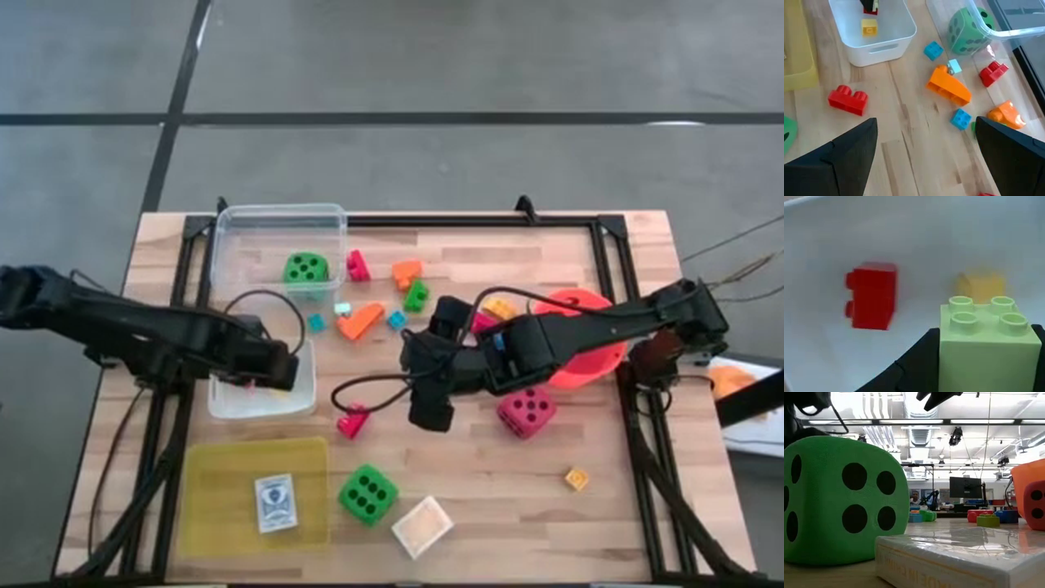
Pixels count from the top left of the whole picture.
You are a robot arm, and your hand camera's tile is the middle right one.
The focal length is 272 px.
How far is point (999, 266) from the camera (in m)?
0.181
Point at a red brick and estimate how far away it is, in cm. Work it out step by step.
Location: (873, 295)
Edge pixels: (853, 295), (896, 296)
Size in the image = √((896 - 853)² + (296 - 295)²) = 43 px
Physical size ≈ 2.3 cm
Depth = focal length · physical size / size in the image = 272 · 2.3 / 43 = 14.5 cm
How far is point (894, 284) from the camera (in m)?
0.152
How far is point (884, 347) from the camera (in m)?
0.184
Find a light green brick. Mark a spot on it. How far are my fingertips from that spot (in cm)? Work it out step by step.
Where the fingertips would meet: at (979, 338), depth ≈ 11.0 cm
Light green brick: at (987, 347), depth ≈ 8.3 cm
Ahead = object depth - fingertip depth = 8.3 - 11.0 = -2.7 cm
Right of the fingertips ≈ 0.0 cm
Down from the fingertips ≈ -0.2 cm
Straight-line distance = √(ahead² + right² + down²) = √((-2.7)² + 0.0² + (-0.2)²) = 2.7 cm
